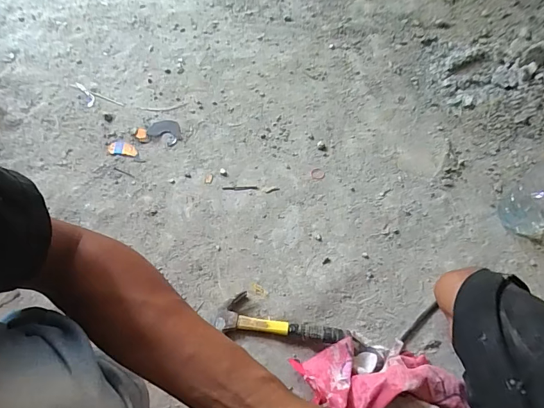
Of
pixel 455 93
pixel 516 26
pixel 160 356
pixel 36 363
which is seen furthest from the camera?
pixel 516 26

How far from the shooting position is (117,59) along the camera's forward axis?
0.983 metres

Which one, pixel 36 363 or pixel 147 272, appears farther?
pixel 147 272

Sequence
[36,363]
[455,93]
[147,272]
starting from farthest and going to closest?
1. [455,93]
2. [147,272]
3. [36,363]

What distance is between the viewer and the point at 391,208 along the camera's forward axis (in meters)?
0.781

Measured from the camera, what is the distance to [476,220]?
76.2 cm

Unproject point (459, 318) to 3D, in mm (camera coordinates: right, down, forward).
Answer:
(279, 171, 566)

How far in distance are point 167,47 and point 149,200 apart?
1.634 ft

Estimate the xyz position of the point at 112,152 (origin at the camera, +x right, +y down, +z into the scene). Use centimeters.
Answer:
(-36.8, -11.9, 83.6)

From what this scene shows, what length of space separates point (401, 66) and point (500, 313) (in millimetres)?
697

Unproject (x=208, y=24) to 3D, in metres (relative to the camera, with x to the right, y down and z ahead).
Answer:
(-0.191, -0.534, 1.090)

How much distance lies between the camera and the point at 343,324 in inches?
25.73

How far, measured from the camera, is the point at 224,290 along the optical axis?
0.673 metres

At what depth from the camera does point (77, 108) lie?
2.881 ft

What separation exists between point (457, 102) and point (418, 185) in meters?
0.284

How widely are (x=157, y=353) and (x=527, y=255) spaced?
28.67 inches

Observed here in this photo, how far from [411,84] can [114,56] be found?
0.793 meters

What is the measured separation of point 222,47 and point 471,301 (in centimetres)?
85.8

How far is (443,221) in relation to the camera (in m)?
0.762

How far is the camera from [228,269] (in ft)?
2.292

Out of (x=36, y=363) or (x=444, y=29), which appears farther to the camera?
(x=444, y=29)

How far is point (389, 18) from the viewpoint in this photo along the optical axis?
1113 millimetres

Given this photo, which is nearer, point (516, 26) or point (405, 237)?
point (405, 237)
